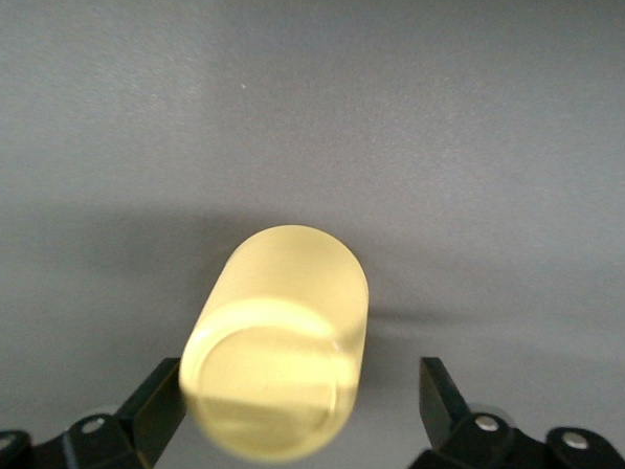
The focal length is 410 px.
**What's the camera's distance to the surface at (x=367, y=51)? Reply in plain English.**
Roughly 0.187 m.

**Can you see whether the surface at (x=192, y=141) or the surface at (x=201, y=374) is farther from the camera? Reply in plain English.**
The more distant is the surface at (x=192, y=141).

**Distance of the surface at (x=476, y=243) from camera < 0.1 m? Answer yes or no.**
no

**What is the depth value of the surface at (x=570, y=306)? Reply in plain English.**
Estimated at 0.202 m.

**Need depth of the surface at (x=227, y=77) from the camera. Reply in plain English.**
Looks like 0.192 m.

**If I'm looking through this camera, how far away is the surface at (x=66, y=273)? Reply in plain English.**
The surface at (x=66, y=273) sits about 0.211 m away.

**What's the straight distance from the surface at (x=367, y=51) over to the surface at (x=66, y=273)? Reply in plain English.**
That's roughly 0.188 m.

